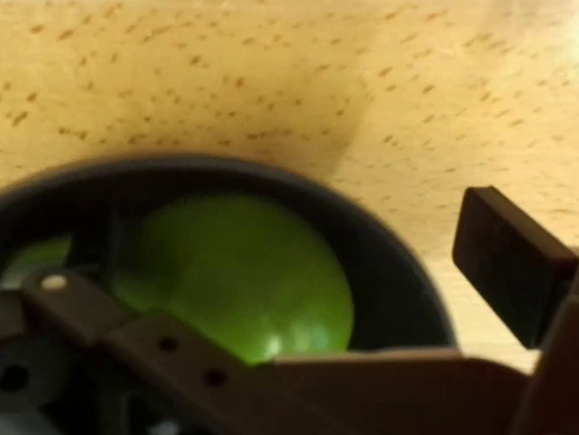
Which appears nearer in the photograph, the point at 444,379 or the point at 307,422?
the point at 307,422

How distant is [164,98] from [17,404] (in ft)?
0.295

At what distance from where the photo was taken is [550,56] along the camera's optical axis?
0.167m

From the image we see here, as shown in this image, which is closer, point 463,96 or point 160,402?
point 160,402

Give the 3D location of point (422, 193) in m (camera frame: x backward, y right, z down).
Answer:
(-0.189, 0.038, -0.007)

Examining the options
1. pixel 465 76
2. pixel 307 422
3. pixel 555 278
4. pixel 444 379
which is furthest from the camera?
pixel 465 76

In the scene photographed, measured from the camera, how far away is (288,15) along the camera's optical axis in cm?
15.5

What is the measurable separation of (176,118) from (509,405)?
0.368ft

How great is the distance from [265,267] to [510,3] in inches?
3.52

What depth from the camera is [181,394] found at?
0.265 feet

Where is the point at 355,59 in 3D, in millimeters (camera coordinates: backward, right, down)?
(-163, 17, -42)

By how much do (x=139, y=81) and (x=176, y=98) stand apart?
0.011m

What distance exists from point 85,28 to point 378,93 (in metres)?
0.080

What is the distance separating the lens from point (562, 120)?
7.03 inches

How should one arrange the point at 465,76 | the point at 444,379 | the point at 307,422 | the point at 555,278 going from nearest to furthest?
the point at 307,422, the point at 444,379, the point at 555,278, the point at 465,76

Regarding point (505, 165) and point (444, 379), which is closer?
point (444, 379)

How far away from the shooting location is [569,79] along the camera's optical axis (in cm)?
17.2

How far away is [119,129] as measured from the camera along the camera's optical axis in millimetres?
170

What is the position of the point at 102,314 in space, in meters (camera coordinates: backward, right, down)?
(-0.102, -0.032, 0.017)

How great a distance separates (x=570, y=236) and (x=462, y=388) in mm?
123

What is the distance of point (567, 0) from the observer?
0.523ft

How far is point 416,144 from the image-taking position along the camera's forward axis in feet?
0.590

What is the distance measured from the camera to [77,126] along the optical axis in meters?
0.169
